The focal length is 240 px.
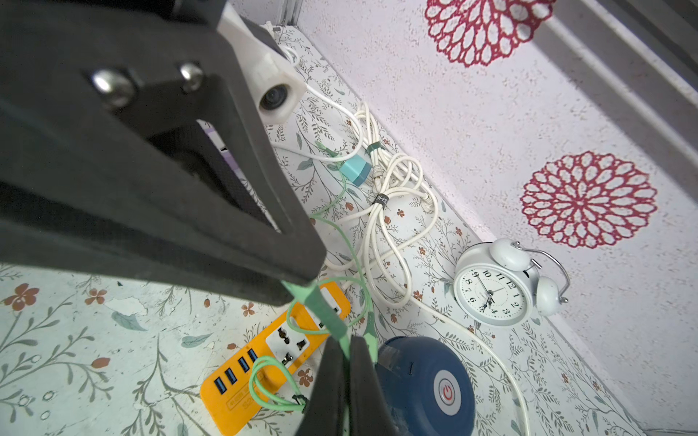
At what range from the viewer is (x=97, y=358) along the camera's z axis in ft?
0.677

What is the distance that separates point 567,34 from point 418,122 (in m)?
0.261

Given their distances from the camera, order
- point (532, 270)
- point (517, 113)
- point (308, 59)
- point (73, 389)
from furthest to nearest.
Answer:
point (308, 59)
point (517, 113)
point (532, 270)
point (73, 389)

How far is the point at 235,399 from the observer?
0.210 metres

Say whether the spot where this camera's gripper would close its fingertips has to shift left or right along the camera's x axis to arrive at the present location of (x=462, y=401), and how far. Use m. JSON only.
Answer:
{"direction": "right", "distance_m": 0.099}

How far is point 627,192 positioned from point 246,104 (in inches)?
22.85

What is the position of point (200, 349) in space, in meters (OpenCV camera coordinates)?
(-0.142, 0.124, 0.239)

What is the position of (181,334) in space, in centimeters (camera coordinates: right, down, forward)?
(-16.1, 11.0, 23.8)

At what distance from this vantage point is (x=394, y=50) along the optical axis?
1.727ft

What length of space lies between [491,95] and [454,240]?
264mm

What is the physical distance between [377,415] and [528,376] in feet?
1.655

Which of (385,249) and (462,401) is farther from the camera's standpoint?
(385,249)

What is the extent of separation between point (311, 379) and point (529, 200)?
495 mm

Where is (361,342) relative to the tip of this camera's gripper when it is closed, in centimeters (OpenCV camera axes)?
(0.5, -0.7, -0.7)

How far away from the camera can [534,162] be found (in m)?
0.453

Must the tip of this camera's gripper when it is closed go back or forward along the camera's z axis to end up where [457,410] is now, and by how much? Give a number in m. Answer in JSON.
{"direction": "forward", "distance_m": 0.108}

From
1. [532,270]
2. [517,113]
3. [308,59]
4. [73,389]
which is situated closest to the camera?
[73,389]

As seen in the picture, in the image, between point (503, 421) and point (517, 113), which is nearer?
point (503, 421)

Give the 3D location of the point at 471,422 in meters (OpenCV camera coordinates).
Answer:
(0.106, 0.165, 0.205)

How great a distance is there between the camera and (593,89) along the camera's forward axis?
369 mm

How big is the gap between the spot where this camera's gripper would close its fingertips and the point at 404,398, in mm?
145

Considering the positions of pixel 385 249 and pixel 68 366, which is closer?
pixel 68 366

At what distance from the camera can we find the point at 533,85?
409 mm

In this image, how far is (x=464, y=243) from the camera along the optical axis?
50.2 centimetres

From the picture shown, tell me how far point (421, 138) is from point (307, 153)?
29.2cm

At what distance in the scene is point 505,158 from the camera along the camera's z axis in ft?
1.573

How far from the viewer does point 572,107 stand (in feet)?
1.282
